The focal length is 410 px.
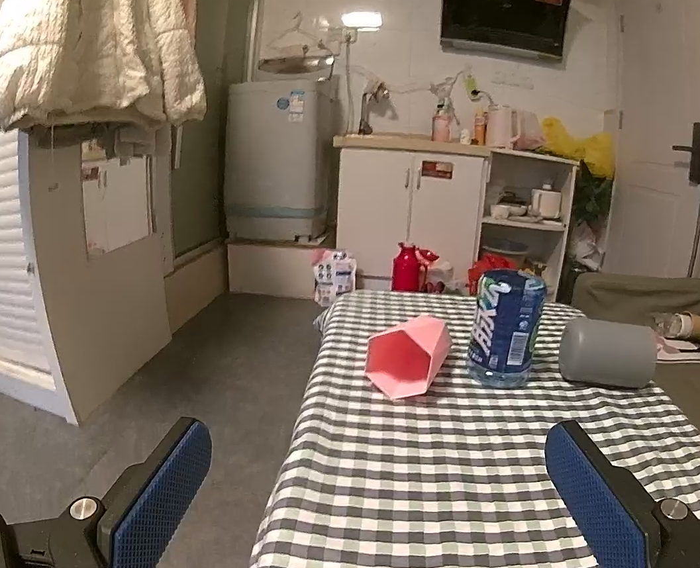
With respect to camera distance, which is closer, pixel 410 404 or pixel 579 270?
pixel 410 404

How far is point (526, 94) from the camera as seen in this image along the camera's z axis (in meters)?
2.04

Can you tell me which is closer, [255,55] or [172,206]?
[172,206]

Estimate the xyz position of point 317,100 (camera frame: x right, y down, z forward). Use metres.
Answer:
(-0.163, -0.872, 1.795)

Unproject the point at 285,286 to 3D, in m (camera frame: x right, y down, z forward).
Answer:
(-0.327, 0.014, 2.059)

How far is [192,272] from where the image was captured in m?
1.76

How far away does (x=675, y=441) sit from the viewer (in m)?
0.27

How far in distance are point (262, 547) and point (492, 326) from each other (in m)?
0.28

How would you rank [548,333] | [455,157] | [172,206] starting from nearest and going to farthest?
[548,333]
[172,206]
[455,157]

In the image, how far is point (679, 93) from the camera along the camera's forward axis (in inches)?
47.95

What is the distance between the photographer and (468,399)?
370 mm

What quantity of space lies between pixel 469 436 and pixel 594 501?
0.864 feet

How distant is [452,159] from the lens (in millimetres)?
1868

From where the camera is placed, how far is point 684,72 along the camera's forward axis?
1144mm

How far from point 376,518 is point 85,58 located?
1027 mm

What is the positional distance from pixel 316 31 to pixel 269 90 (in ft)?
2.33

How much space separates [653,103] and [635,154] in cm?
31.6

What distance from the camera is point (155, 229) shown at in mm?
1419

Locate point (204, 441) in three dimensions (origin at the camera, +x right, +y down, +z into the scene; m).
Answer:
(-0.040, 0.042, 0.100)

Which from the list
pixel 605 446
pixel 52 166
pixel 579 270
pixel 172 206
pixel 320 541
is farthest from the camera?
pixel 579 270

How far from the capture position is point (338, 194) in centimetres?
200.9

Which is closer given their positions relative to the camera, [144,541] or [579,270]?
[144,541]

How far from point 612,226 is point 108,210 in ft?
7.91
